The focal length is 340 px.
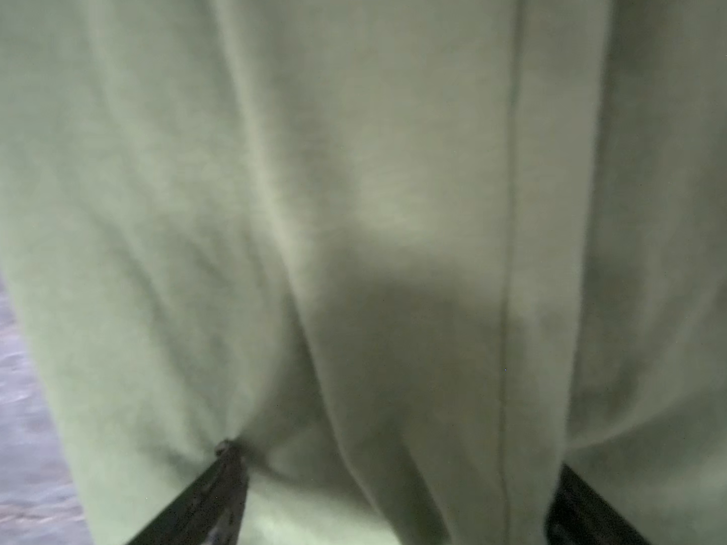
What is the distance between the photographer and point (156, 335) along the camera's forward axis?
0.09 meters

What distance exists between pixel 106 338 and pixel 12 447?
0.195ft

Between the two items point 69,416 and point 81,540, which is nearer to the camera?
point 69,416

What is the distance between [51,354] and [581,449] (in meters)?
0.14

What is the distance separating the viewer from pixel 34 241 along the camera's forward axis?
0.285ft

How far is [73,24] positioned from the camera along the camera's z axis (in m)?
0.07

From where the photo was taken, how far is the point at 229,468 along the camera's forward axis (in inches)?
3.52

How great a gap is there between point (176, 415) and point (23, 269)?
49 millimetres

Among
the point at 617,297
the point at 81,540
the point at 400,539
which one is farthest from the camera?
the point at 81,540

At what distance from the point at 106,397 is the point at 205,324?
0.04 meters

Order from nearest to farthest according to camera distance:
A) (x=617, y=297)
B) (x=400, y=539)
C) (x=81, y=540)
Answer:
(x=617, y=297) < (x=400, y=539) < (x=81, y=540)

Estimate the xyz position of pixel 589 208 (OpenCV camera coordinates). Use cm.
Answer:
(5.1, -1.3, 7.2)

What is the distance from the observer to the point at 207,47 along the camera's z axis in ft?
0.23

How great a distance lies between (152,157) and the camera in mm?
77

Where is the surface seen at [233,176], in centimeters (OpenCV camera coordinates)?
(-2.8, -2.0, 7.7)

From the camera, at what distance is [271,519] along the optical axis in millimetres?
101

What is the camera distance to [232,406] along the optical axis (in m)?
0.09

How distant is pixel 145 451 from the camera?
0.10 metres

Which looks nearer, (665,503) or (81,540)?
(665,503)

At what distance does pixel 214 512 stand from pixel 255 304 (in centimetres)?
4.5

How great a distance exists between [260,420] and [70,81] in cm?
8.3

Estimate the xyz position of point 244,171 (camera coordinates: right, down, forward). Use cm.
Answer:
(-2.5, -2.1, 7.6)
